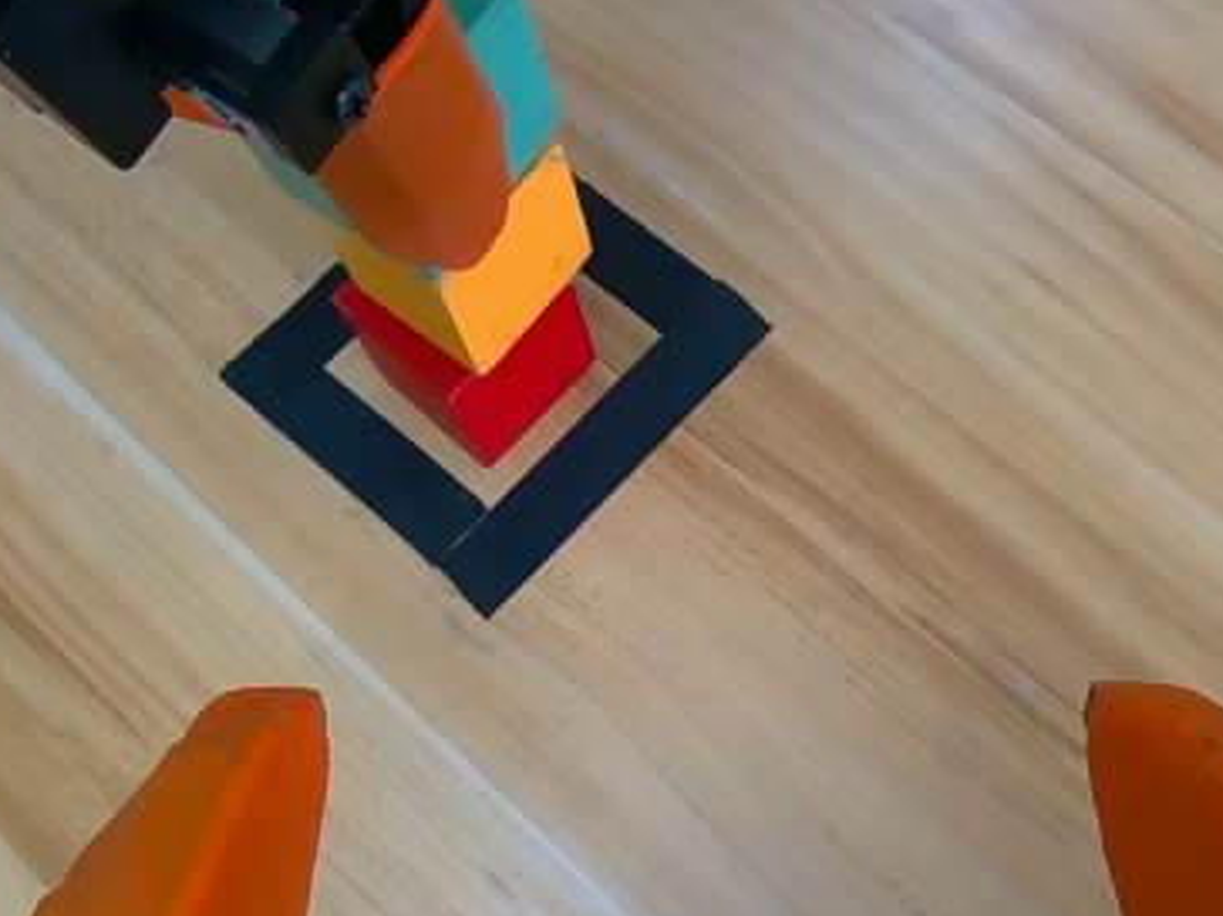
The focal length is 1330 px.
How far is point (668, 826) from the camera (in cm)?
30.4
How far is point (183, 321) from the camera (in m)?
0.351
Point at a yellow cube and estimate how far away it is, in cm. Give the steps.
Pixel: (473, 311)
Edge pixels: (390, 309), (588, 233)
Apparent span = √((588 - 390)² + (309 - 233)²) = 212 px
Real span ≈ 4.6 cm
Depth = focal length · real span / apparent span = 1330 · 4.6 / 212 = 28.9 cm
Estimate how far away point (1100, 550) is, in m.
0.308
